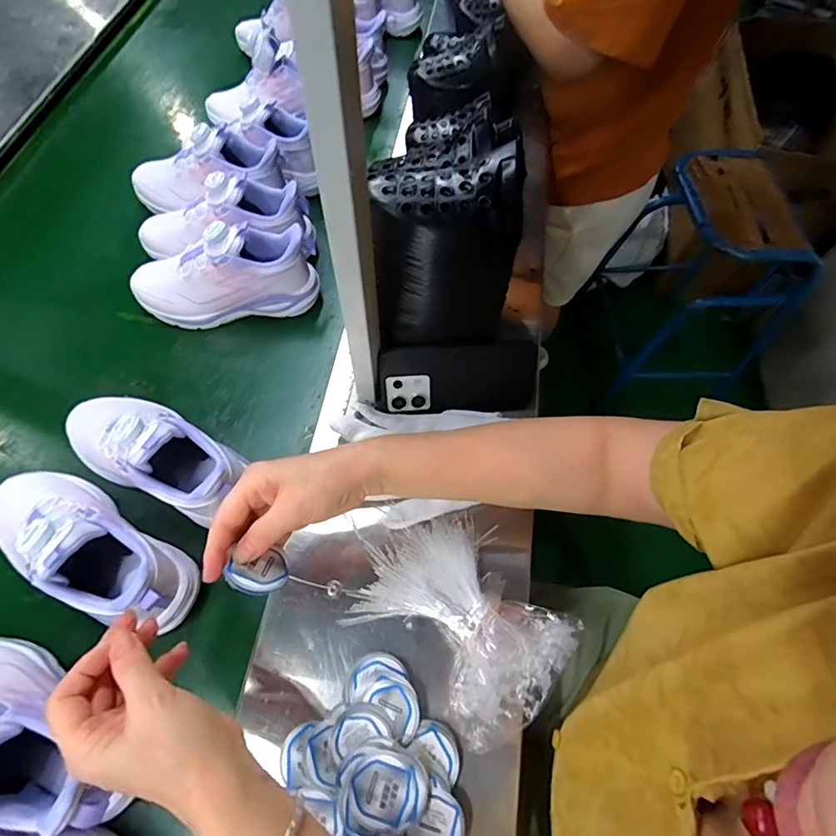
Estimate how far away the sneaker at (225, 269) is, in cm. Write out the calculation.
Opposite edges: (131, 291), (313, 265)
True span parallel to the image plane ≈ 22.1 cm
Apparent span = sqrt((313 - 131)^2 + (291 - 265)^2) = 184 px
Focal length ≈ 470 px
Depth = focal length * true span / apparent span = 470 * 22.1 / 184 = 56.5 cm
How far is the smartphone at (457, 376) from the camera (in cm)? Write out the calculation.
Opposite edges: (378, 379), (536, 375)
True span parallel to the image plane ≈ 16.9 cm
Apparent span = sqrt((536 - 378)^2 + (379 - 375)^2) = 158 px
Depth = focal length * true span / apparent span = 470 * 16.9 / 158 = 50.3 cm
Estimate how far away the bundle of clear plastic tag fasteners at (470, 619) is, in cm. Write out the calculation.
Opposite edges: (363, 540), (537, 714)
True span parallel to the image plane ≈ 21.9 cm
Apparent span = sqrt((537 - 363)^2 + (714 - 540)^2) = 246 px
Depth = focal length * true span / apparent span = 470 * 21.9 / 246 = 41.8 cm
